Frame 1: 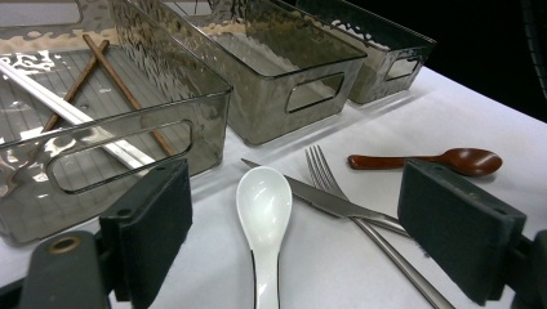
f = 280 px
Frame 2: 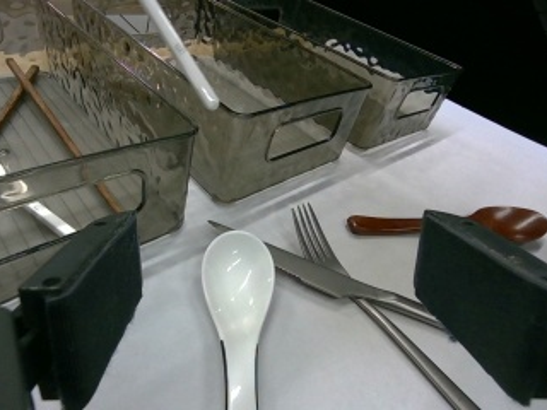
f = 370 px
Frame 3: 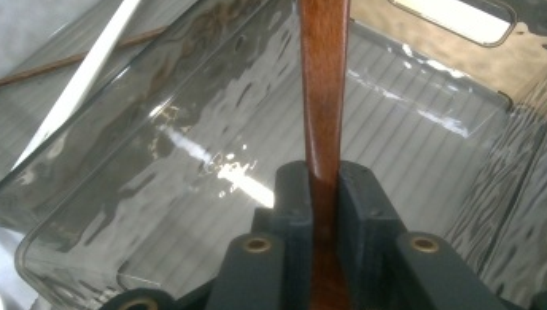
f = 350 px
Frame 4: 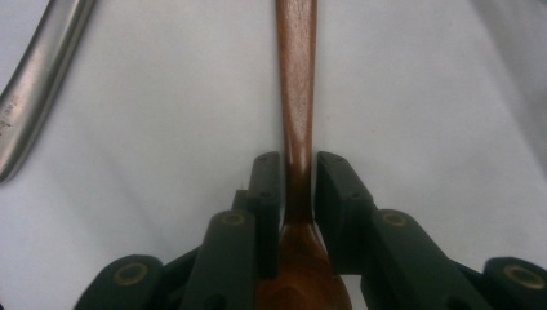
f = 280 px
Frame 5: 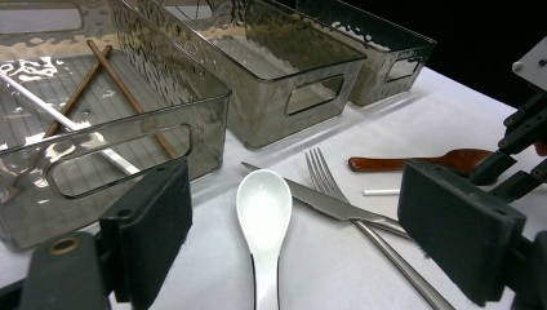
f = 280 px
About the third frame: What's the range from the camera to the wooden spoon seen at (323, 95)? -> Roughly 3.2 in.
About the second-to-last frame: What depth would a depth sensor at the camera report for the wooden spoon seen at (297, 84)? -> Roughly 3.3 in.
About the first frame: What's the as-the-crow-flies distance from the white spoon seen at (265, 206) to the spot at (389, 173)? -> Roughly 5.7 in.
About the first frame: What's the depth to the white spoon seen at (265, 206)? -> Roughly 8.5 in.
